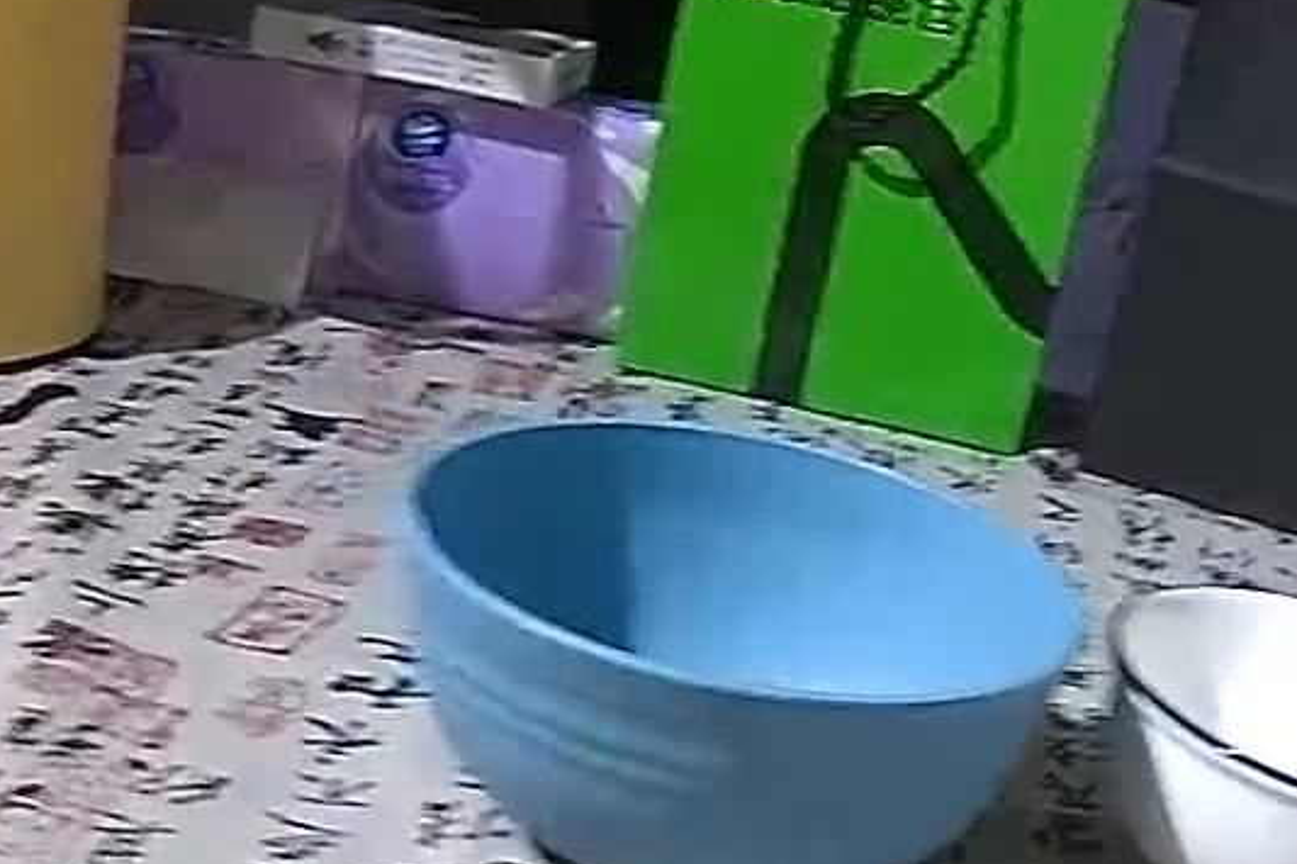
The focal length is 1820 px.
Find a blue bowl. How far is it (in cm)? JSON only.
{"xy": [833, 719], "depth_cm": 33.1}
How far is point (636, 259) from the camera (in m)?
0.729
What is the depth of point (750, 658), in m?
0.461
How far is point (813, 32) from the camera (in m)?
0.689
